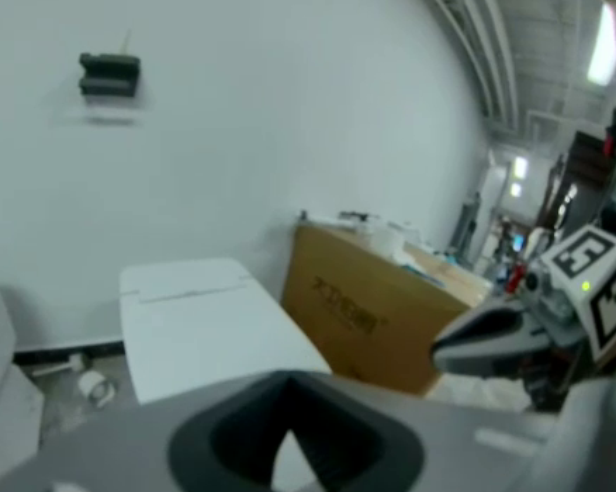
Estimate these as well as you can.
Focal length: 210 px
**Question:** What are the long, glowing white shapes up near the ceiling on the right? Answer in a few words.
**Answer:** Ceiling lights

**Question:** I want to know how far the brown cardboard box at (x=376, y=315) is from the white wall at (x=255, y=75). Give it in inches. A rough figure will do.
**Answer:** About 37 in

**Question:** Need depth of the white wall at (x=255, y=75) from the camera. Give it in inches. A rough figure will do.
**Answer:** About 25 in

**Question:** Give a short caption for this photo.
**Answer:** Wrist camera view of a cluttered workshop

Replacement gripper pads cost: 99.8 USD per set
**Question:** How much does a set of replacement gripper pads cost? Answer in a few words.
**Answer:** 99.8 USD

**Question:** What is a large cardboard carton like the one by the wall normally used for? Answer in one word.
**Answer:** Packaging

